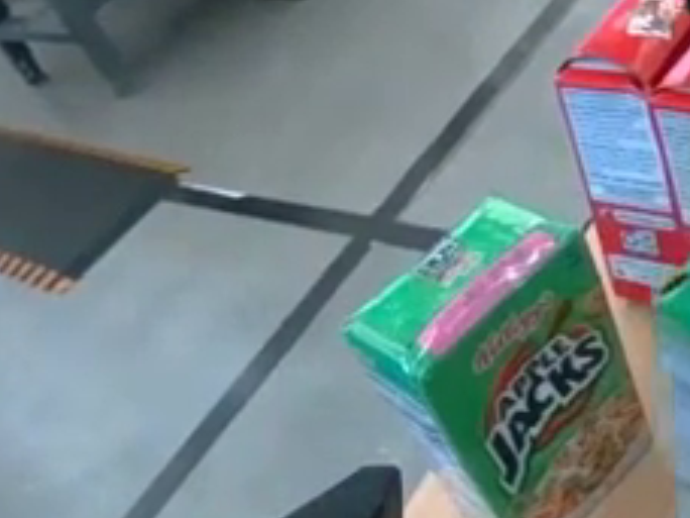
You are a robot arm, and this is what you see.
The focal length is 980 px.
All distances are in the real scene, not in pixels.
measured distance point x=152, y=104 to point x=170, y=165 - 44 cm
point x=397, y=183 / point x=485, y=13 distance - 77 cm
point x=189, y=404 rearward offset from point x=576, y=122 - 184 cm
